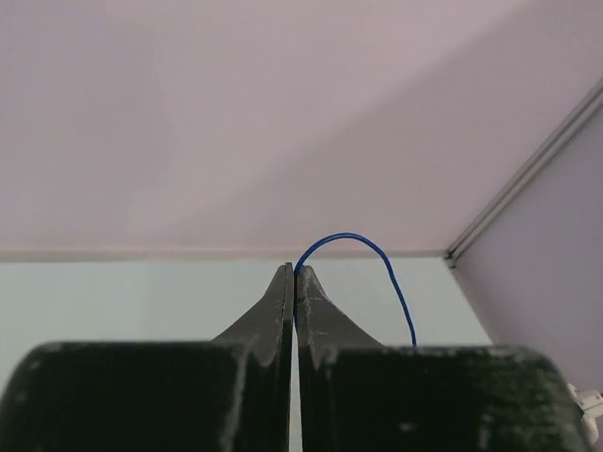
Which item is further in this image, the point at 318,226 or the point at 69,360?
the point at 318,226

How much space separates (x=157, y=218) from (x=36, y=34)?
1.069ft

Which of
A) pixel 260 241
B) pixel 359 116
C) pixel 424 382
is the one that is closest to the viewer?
pixel 424 382

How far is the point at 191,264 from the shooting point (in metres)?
0.75

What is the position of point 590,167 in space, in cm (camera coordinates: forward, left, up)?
(75.7, -56.9, 11.5)

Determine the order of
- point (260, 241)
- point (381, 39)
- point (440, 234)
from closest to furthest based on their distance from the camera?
point (381, 39), point (260, 241), point (440, 234)

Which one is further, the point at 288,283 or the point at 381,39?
the point at 381,39

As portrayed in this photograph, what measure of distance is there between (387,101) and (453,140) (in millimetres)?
189

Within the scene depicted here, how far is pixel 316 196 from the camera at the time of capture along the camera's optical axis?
747 mm

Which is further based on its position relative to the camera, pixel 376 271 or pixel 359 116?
pixel 376 271

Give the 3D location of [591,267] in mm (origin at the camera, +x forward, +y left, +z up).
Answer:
(751, -566, -82)

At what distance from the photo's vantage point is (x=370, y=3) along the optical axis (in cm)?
49.7

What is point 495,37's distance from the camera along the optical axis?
58.6cm

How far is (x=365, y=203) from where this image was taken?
803 mm

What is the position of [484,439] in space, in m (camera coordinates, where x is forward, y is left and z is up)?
(0.030, -0.014, -0.017)

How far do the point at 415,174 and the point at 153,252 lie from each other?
0.53m

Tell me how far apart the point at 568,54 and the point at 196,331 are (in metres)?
0.79

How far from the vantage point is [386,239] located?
93.1cm

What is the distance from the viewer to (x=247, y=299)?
28.96 inches

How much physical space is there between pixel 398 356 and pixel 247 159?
0.62m

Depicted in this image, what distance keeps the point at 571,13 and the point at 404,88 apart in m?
0.27

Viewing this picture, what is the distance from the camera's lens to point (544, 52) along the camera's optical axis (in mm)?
632

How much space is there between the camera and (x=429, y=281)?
0.93 metres
